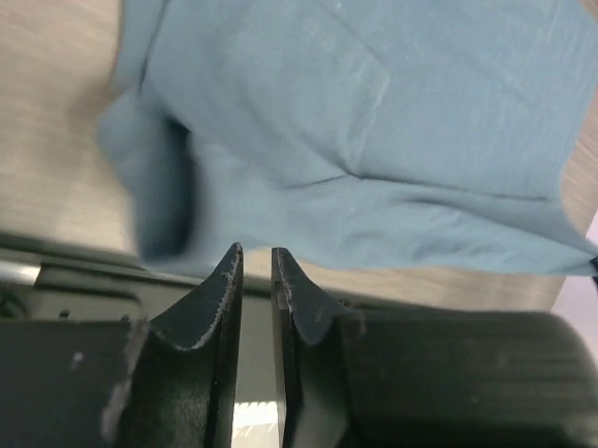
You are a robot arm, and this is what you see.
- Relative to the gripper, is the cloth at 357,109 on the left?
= no
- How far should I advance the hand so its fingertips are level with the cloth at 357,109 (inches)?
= 8.0
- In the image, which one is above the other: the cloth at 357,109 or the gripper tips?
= the cloth at 357,109
